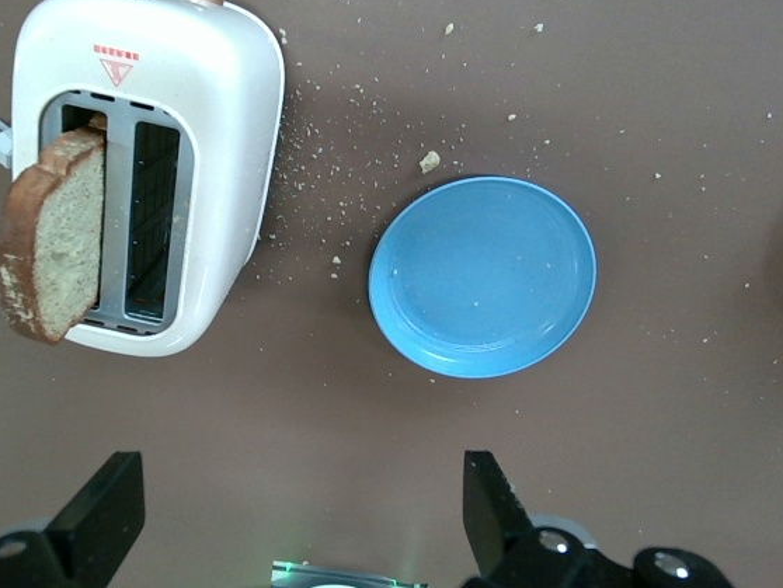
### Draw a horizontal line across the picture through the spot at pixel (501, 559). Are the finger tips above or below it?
In the picture, the finger tips are above the spot at pixel (501, 559).

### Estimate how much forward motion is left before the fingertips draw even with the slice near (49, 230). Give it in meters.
Looks like 0.111 meters.

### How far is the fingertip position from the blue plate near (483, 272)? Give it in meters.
About 0.363 meters.

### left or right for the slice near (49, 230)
The answer is left.

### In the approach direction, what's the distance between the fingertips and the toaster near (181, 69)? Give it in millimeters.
About 134 millimeters, forward only.

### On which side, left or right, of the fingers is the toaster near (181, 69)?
Left!

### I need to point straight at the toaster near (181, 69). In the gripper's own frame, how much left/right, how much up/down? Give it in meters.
Move the gripper 0.073 meters left and 0.150 meters up.

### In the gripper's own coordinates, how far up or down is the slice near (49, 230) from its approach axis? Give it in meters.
The gripper's vertical error to the slice near (49, 230), expressed in its own frame, is 0.066 meters up.

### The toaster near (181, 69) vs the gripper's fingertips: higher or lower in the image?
In the image, the toaster near (181, 69) appears higher than the gripper's fingertips.

